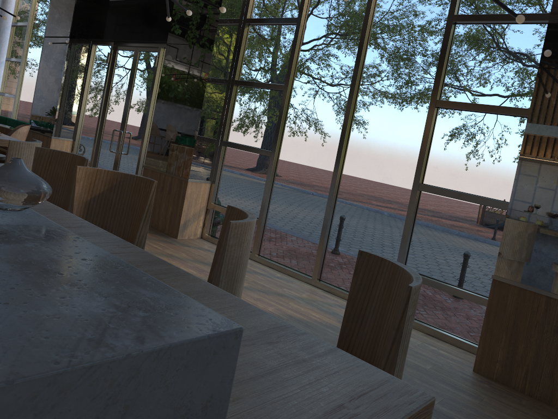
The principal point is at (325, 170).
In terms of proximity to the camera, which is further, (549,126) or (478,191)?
(478,191)

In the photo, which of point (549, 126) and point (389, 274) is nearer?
point (389, 274)

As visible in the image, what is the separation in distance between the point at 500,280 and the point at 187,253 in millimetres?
3466

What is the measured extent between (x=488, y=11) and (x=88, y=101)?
23.8ft

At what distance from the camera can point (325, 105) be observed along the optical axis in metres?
5.49

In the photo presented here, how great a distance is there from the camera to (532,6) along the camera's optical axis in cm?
421

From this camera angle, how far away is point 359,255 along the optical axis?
188 centimetres

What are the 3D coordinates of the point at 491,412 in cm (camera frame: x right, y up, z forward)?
(109, -158, 318)

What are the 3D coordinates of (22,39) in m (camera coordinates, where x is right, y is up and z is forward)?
(-6.82, 2.96, 10.88)

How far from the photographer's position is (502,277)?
3.74 m

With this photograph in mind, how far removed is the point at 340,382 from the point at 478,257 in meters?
3.67

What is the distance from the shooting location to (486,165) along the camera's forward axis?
4.33 m

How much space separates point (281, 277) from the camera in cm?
538

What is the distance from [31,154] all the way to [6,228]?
300 centimetres

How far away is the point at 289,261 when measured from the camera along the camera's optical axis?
5.61 metres

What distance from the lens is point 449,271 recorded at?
175 inches

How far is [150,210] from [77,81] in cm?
718

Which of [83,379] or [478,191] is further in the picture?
[478,191]

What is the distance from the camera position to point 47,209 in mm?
1811

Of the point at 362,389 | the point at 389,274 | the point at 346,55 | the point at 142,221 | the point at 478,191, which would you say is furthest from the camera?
the point at 346,55

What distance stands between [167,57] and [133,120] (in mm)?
1662

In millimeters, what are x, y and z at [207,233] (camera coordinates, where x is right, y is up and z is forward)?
(-1568, -835, 6476)

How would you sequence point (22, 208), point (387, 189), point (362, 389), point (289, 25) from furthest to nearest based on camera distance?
point (289, 25), point (387, 189), point (22, 208), point (362, 389)
